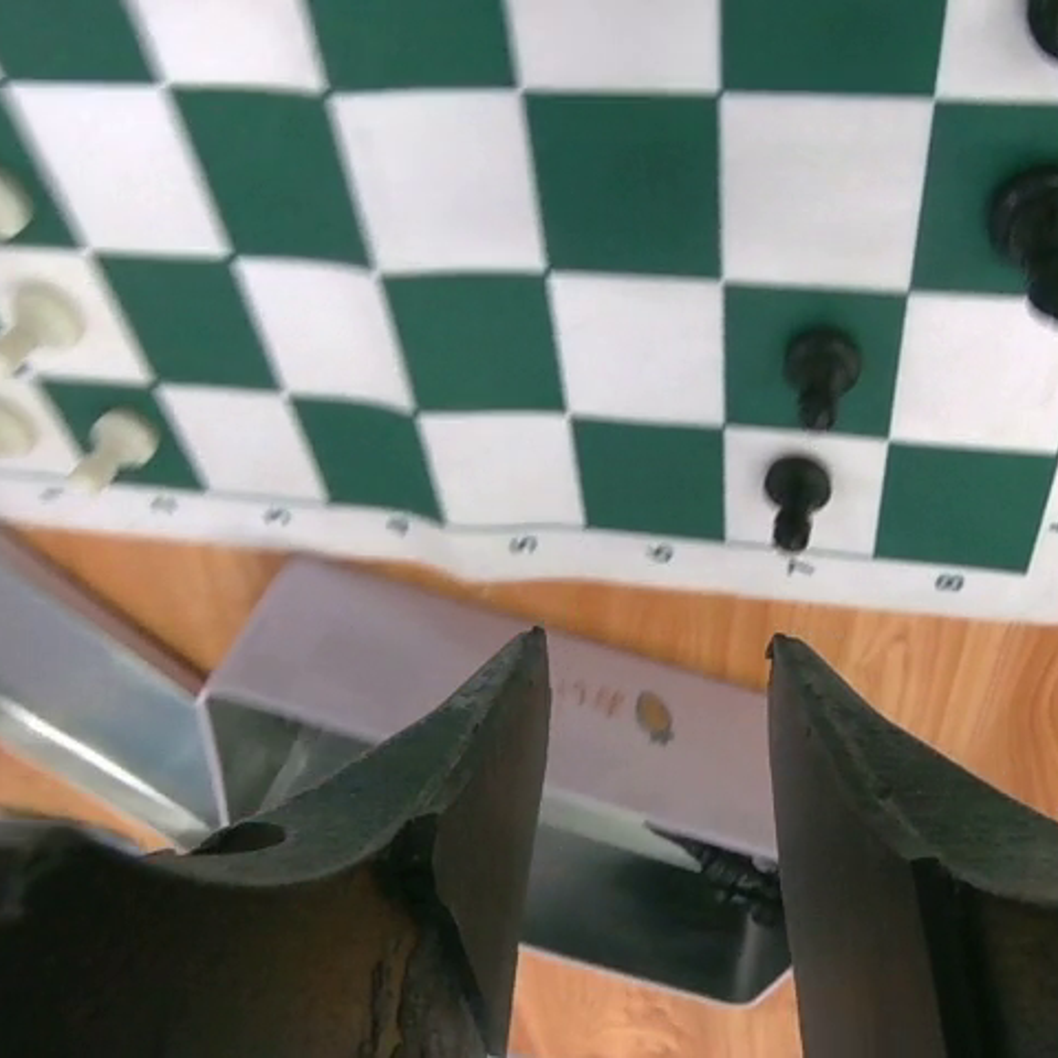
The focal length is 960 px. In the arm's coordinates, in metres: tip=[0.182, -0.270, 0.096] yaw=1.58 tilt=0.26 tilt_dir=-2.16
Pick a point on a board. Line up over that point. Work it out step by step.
Board: at (631, 177)
Spot straight below the gripper: (741, 371)
Error right in the picture ≈ -0.024 m
Error up in the picture ≈ 0.042 m
Picture right, in the arm's axes = (cos(yaw), sin(yaw)) = (cos(1.58), sin(1.58)) = (-0.009, 1.000)
Picture up, in the arm's axes = (-sin(yaw), cos(yaw)) = (-1.000, -0.009)
Move = error right * picture right + error up * picture up = -0.024 * (-0.009, 1.000) + 0.042 * (-1.000, -0.009) = (-0.042, -0.024) m
Target = tip + move = (0.182, -0.270) + (-0.042, -0.024) = (0.140, -0.294) m
Length of the move = sqrt((-0.042)^2 + (-0.024)^2) = 0.048 m
Already lined up (within 0.02 m)? 0.048 >= 0.02, so no
